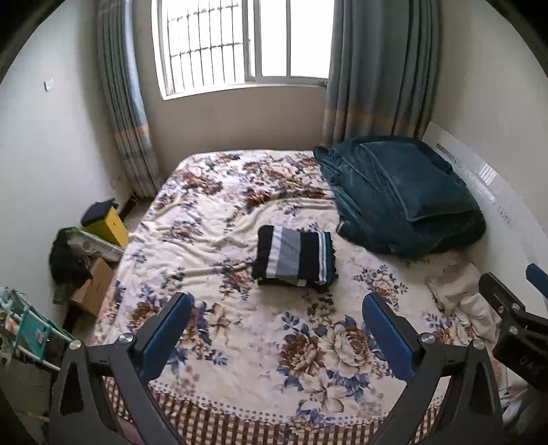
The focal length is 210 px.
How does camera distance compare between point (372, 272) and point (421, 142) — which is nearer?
point (372, 272)

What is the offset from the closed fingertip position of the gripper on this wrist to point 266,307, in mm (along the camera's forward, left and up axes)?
(553, 21, -223)

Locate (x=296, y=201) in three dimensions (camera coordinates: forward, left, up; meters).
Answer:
(1.056, -0.120, 0.157)

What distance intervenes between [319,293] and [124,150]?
2037 millimetres

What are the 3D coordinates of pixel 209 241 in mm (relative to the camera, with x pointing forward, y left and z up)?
(869, 272, -38)

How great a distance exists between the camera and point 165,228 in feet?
3.082

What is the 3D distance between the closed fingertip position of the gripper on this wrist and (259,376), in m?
0.560

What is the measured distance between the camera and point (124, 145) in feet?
4.829

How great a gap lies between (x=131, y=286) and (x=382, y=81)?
6.442 ft

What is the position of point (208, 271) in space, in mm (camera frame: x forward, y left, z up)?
(769, 248, -150)

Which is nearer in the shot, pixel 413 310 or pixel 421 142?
pixel 413 310

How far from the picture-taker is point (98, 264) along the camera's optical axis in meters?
1.113

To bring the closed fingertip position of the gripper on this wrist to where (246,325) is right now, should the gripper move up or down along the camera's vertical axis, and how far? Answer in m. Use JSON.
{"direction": "down", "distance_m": 0.272}

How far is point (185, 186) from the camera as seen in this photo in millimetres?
1184

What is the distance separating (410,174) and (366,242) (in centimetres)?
40.4

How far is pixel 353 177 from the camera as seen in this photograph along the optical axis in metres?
1.002

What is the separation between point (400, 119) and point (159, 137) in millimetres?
2066

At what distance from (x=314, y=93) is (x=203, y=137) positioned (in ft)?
3.244

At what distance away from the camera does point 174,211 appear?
1029 mm

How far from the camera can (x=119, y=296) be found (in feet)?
2.220

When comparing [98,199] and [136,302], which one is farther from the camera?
[98,199]

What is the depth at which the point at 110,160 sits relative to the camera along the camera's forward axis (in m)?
1.479

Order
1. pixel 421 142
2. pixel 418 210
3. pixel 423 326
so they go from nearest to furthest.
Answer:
pixel 423 326
pixel 418 210
pixel 421 142

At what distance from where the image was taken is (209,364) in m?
0.528

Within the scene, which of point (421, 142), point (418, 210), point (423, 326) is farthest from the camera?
point (421, 142)

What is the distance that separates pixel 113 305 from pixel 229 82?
180.1cm

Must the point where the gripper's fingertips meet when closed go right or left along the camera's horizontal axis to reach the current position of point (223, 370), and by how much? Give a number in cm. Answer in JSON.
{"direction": "left", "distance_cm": 14.7}
